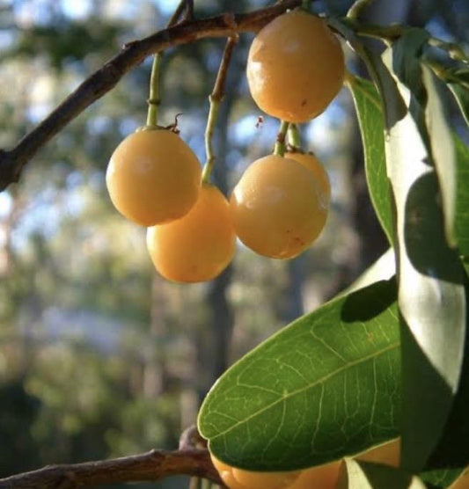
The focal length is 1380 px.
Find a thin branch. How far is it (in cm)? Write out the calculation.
Location: (214, 106)
Opposite edges: (203, 180), (231, 36)
Apparent size = sqrt((231 - 203)^2 + (180 - 36)^2) = 147 px
True size: about 2.8 cm
Distance = focal length * true size / apparent size = 1380 * 2.8 / 147 = 26.3 cm
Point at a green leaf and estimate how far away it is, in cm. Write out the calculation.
Location: (422, 268)
Opposite edges: (401, 40), (422, 465)
Apparent size = sqrt((422 - 401)^2 + (465 - 40)^2) = 426 px
True size: about 5.8 cm
Distance = focal length * true size / apparent size = 1380 * 5.8 / 426 = 18.8 cm
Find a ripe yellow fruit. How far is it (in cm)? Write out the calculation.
Location: (295, 67)
Opposite edges: (288, 120), (304, 11)
Apparent size = sqrt((304 - 288)^2 + (120 - 11)^2) = 110 px
True size: about 1.8 cm
Distance = focal length * true size / apparent size = 1380 * 1.8 / 110 = 22.6 cm
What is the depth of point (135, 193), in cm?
24.4
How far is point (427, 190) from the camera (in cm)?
19.1
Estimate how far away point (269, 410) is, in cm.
22.9
